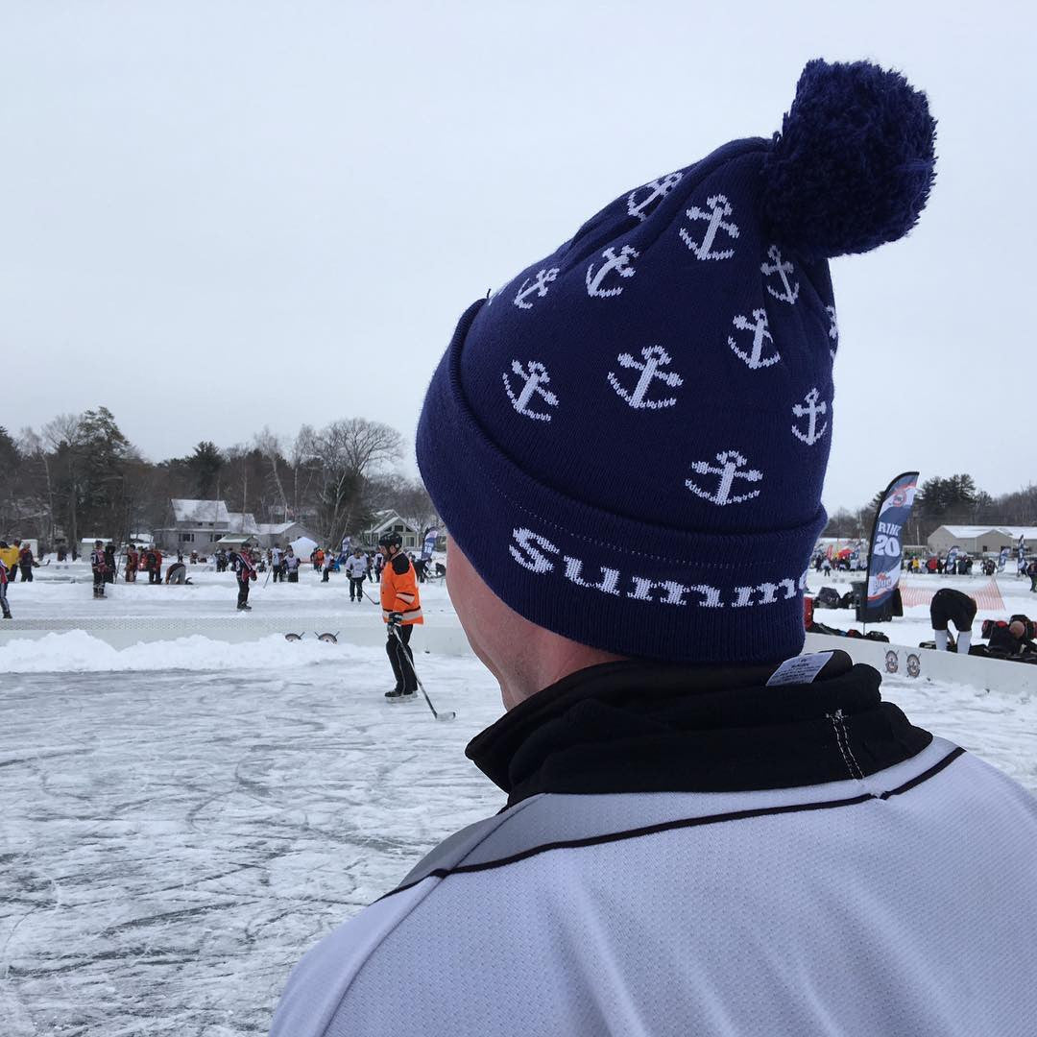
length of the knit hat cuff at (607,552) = 22.0cm
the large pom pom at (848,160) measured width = 10.7cm
